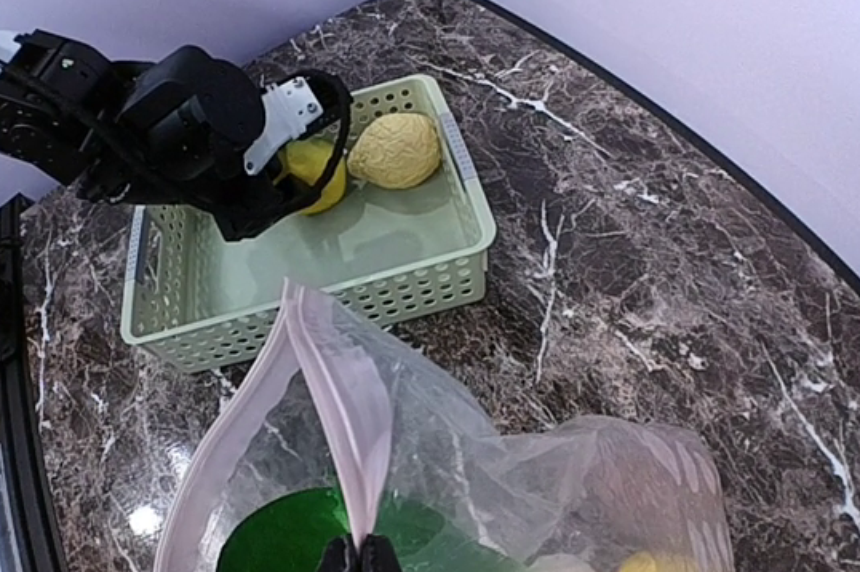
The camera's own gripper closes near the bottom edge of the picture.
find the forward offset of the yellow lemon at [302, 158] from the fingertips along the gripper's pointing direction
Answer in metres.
0.400 m
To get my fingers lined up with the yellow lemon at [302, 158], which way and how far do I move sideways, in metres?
Left by 0.049 m
